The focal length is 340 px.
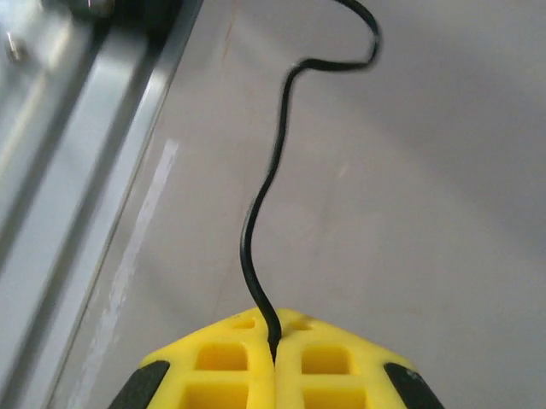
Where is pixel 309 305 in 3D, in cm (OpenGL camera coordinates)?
(1.7, -4.7, -15.5)

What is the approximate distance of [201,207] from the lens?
161mm

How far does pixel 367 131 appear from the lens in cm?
17.8

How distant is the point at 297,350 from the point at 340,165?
0.118m

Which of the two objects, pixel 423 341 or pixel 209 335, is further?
pixel 423 341

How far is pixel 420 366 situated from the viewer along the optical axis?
154mm

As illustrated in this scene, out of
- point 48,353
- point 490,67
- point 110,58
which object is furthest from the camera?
point 490,67

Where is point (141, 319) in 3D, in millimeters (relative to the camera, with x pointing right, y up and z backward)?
(-58, -51, -147)

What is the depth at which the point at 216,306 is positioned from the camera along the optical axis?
151 mm

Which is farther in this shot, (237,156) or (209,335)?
(237,156)

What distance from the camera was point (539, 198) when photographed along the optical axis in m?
0.178

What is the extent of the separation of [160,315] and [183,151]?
0.078m

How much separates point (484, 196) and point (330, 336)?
0.477 ft

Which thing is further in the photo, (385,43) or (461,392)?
(385,43)

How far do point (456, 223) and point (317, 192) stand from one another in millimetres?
73

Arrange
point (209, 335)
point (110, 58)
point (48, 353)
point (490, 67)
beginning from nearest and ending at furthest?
point (209, 335)
point (48, 353)
point (110, 58)
point (490, 67)

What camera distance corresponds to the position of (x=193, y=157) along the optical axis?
16.6 centimetres

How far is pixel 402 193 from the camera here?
0.564 ft

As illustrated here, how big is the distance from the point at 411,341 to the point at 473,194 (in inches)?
3.27

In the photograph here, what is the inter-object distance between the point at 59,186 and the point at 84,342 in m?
0.072

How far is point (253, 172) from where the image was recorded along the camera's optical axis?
167mm

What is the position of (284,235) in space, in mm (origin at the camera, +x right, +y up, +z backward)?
(6, -15, -161)

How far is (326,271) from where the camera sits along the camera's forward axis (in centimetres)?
15.9
